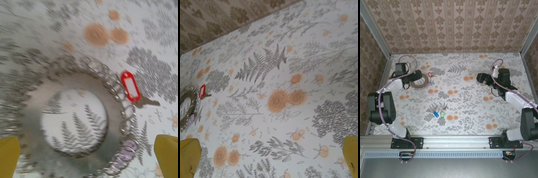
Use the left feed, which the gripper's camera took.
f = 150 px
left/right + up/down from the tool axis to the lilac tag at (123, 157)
5.2 cm right; 9.6 cm down
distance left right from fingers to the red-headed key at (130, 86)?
6.9 cm right
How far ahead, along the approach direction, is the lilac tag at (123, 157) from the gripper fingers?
6.6 cm
